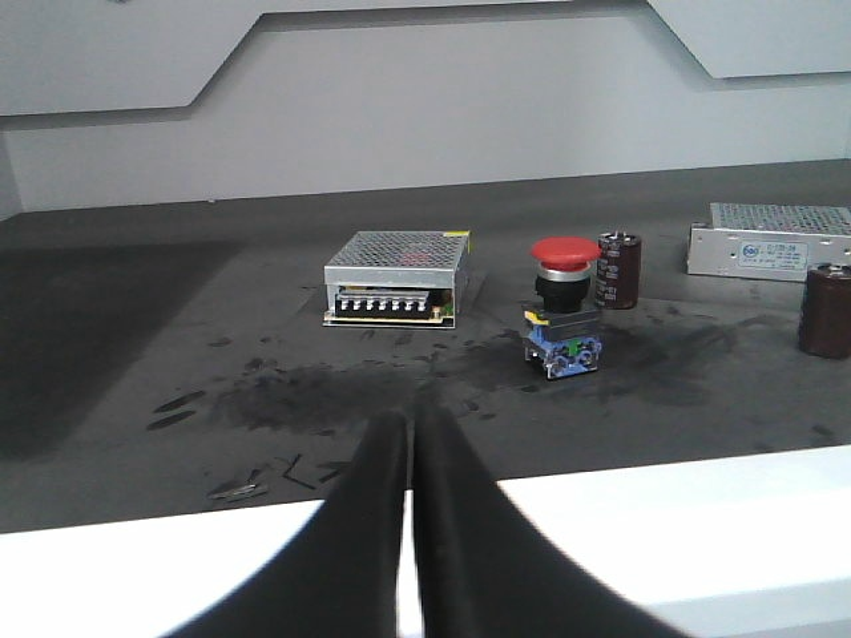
Which side, left or right, should the arm veer to deliberately nudge the red mushroom-capped push-button switch?
Right.
Would shifting the gripper slightly rightward, as seen by the camera, bring it nearer to the red mushroom-capped push-button switch?
Yes.
